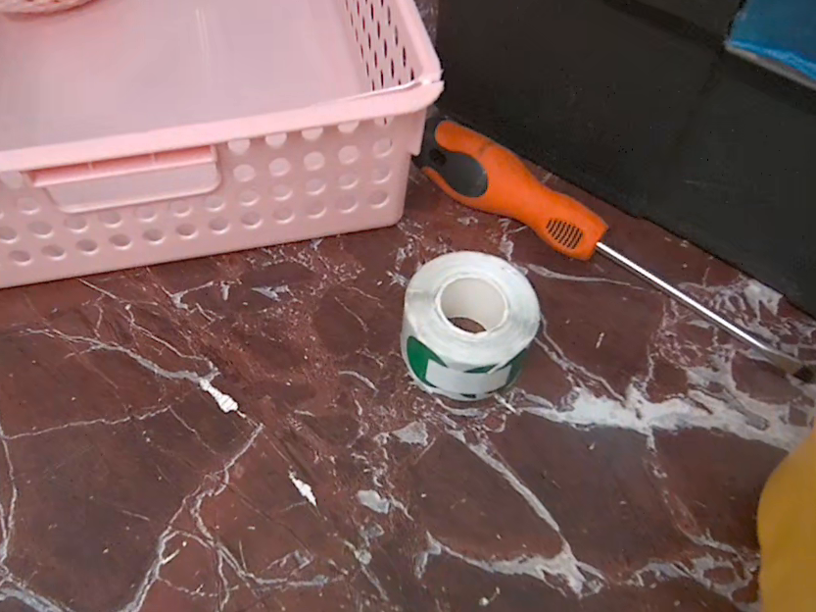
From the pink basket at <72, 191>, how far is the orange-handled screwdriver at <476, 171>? Close to 181 mm.
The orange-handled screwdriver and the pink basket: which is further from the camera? My answer is the orange-handled screwdriver.
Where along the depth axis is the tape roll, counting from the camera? Approximately 257 mm.
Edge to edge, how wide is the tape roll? 53 mm, roughly.
